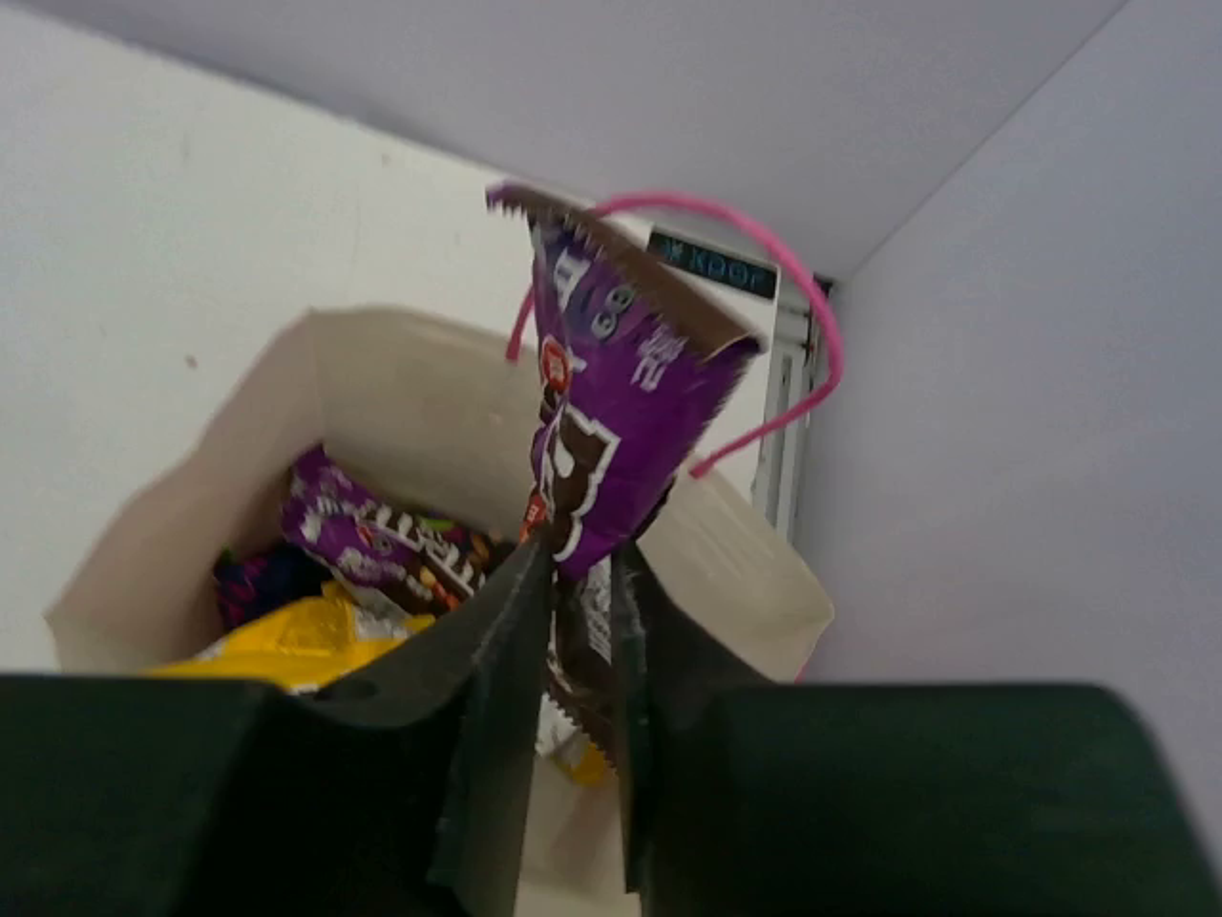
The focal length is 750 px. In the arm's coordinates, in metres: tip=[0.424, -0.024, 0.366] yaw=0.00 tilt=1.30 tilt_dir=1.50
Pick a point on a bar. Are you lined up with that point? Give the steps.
Bar: pixel (611, 402)
Where the gripper would land if it went straight down: (580, 552)
Error right in the picture ≈ -0.006 m (measured in the arm's xy plane; from this camera angle, the point appears right of the landing spot)
Error up in the picture ≈ 0.007 m
Picture right, in the arm's axes = (cos(yaw), sin(yaw)) = (cos(0.00), sin(0.00)) = (1.000, 0.000)
Picture up, in the arm's axes = (-sin(yaw), cos(yaw)) = (0.000, 1.000)
Move = error right × picture right + error up × picture up = -0.006 × (1.000, 0.000) + 0.007 × (0.000, 1.000) = (-0.006, 0.007) m
New position = tip + move = (0.424, -0.024) + (-0.006, 0.007) = (0.418, -0.017) m
Distance to move = √((-0.006)² + 0.007²) = 0.009 m
Lined up (within 0.02 m)? 0.009 < 0.02, so yes
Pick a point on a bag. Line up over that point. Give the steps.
Bag: pixel (382, 392)
Where the gripper would land if it went straight down: (580, 552)
Error right in the picture ≈ -0.051 m
Error up in the picture ≈ 0.089 m
Picture right, in the arm's axes = (cos(yaw), sin(yaw)) = (cos(0.00), sin(0.00)) = (1.000, 0.000)
Picture up, in the arm's axes = (-sin(yaw), cos(yaw)) = (0.000, 1.000)
Move = error right × picture right + error up × picture up = -0.051 × (1.000, 0.000) + 0.089 × (0.000, 1.000) = (-0.051, 0.089) m
New position = tip + move = (0.424, -0.024) + (-0.051, 0.089) = (0.373, 0.065) m
Distance to move = √((-0.051)² + 0.089²) = 0.103 m
Lined up already (within 0.02 m)? 0.103 ≥ 0.02, so no
